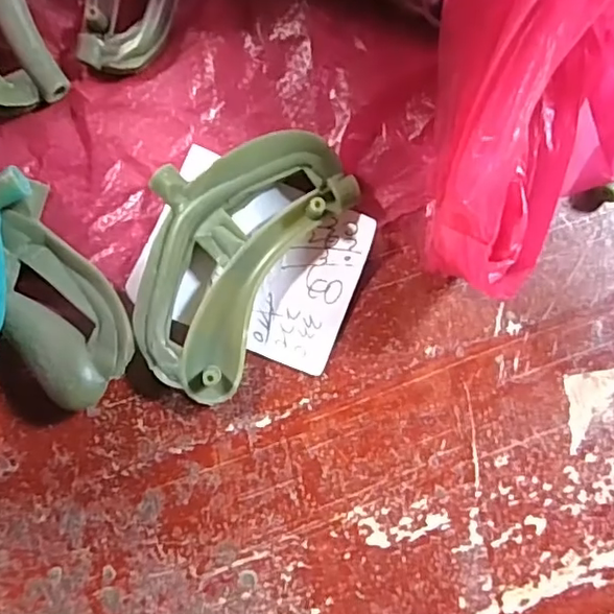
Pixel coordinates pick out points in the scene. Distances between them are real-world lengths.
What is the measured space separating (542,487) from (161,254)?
0.106 metres

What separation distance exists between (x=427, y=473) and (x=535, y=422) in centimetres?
2.9

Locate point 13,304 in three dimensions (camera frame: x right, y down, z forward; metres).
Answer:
(-0.065, -0.001, 0.132)

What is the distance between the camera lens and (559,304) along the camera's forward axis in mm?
146

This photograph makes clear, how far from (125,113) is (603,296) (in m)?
0.124

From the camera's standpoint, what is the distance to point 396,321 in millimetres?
145

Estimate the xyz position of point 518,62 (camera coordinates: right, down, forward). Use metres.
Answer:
(0.039, -0.045, 0.110)

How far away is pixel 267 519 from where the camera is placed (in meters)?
0.141

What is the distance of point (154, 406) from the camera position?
0.467ft

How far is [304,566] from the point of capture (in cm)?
14.1

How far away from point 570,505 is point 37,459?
127mm

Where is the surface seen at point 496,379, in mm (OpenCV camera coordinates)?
(46, 18, 144)

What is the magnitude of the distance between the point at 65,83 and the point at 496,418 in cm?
13.1

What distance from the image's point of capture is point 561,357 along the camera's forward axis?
0.476 feet

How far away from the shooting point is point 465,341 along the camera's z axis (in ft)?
0.475

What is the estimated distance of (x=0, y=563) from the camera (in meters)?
0.139

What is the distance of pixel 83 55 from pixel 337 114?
0.062 meters

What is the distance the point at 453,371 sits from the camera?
144 mm
